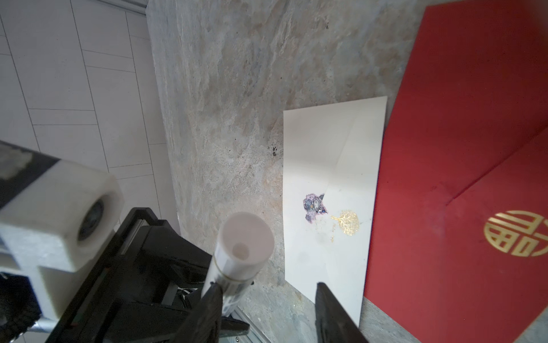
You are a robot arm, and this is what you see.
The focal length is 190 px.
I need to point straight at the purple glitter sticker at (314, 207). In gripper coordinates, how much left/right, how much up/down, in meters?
0.060 right / 0.033 down

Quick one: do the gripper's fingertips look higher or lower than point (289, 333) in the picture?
higher

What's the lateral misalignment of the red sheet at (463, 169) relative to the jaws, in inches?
5.1 right

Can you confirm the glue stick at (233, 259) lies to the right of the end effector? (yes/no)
no

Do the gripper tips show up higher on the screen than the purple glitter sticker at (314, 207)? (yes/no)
no

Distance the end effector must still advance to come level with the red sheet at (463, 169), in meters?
0.051

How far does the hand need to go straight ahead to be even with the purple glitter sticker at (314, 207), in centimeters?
12.1

